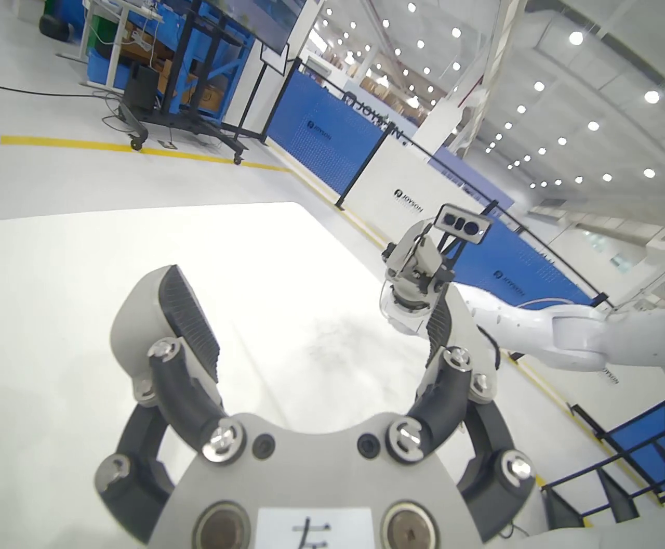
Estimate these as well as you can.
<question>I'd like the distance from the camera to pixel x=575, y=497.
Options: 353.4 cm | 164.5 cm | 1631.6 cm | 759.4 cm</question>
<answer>164.5 cm</answer>
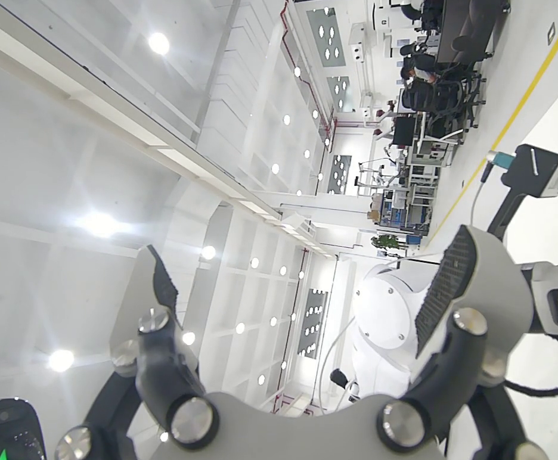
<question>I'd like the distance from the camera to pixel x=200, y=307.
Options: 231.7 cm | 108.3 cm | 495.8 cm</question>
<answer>495.8 cm</answer>
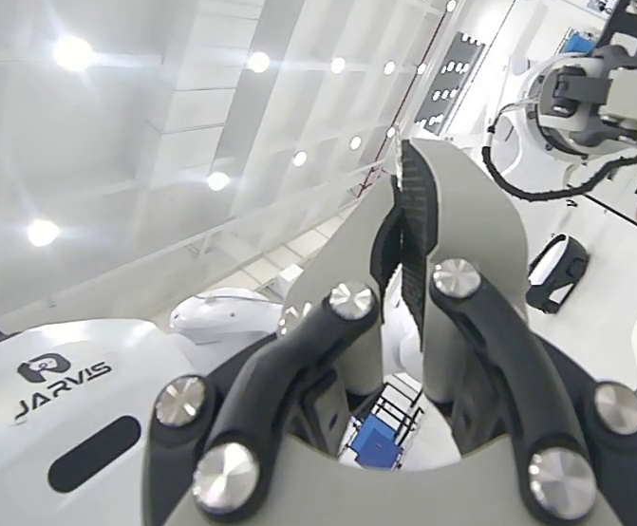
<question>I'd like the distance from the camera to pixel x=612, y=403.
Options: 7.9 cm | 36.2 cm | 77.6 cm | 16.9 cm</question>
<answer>7.9 cm</answer>
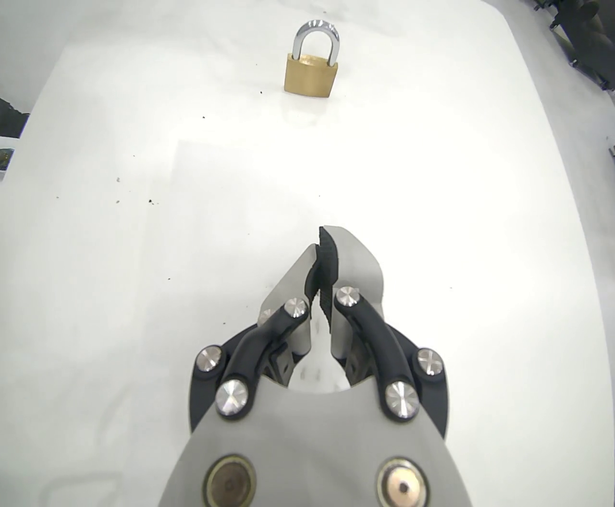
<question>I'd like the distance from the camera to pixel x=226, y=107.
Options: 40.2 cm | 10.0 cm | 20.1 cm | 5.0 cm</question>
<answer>20.1 cm</answer>
